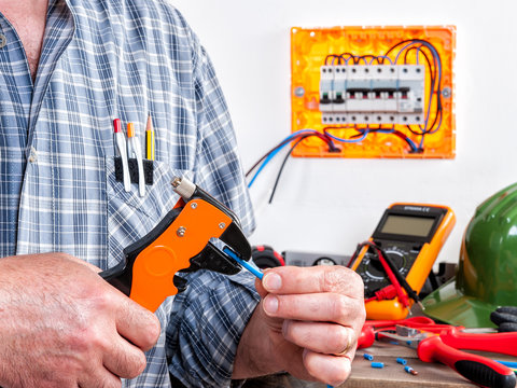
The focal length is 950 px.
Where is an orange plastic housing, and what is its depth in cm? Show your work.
Pixel: (360, 45)
Edge pixels: (291, 71), (452, 106)
Apparent span = √((452 - 291)² + (106 - 71)²) = 165 px
Actual span ≈ 28.0 cm
Depth = focal length · actual span / apparent span = 950 · 28.0 / 165 = 161.2 cm
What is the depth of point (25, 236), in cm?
107.9
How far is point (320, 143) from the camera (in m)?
1.629
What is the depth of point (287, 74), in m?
1.635
